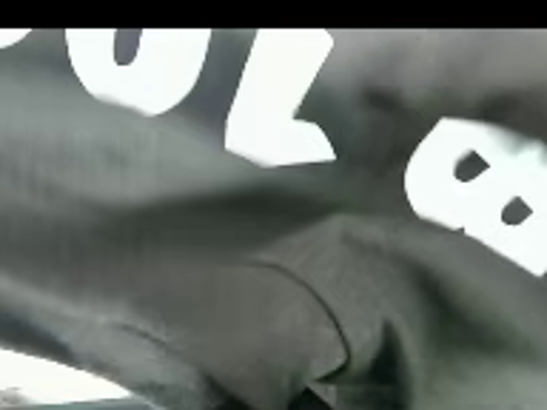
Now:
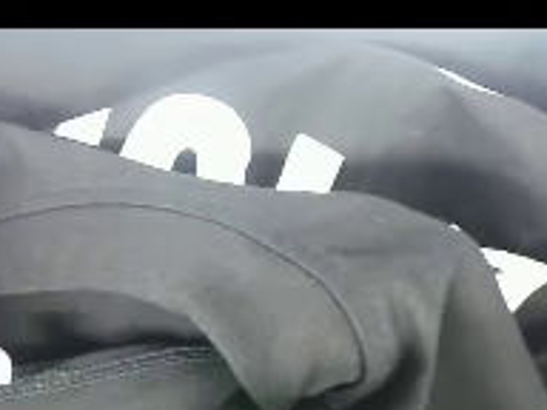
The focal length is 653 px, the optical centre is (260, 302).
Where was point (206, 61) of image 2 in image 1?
out of view
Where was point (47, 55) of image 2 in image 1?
out of view
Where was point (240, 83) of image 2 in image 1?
out of view
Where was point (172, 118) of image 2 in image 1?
out of view
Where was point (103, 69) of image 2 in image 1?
out of view
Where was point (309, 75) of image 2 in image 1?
out of view
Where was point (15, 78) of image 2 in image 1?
out of view
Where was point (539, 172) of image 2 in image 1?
out of view
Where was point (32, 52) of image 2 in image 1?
out of view
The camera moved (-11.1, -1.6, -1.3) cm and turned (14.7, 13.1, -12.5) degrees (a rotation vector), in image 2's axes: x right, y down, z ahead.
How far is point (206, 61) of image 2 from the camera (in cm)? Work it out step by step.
Match in image 1: out of view, so can't triangulate
Depth ≈ 29.8 cm
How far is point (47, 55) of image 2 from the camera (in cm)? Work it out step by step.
Match in image 1: out of view, so can't triangulate
Depth ≈ 30.5 cm
